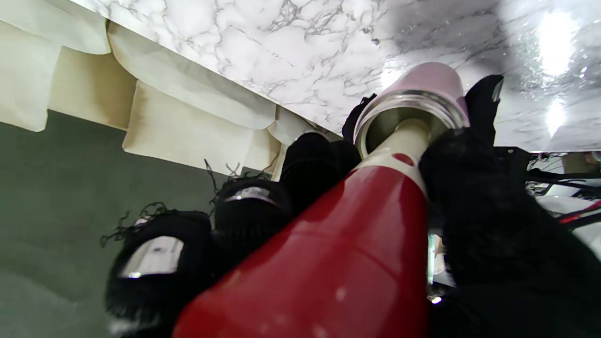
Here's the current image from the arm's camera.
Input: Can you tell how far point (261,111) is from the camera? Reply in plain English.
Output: From the look of it, point (261,111) is 29.9 in from the camera.
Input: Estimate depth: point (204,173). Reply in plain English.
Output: Point (204,173) is at a depth of 26.2 in.
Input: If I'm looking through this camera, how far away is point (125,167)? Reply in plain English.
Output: Point (125,167) appears at a camera distance of 20.3 in.
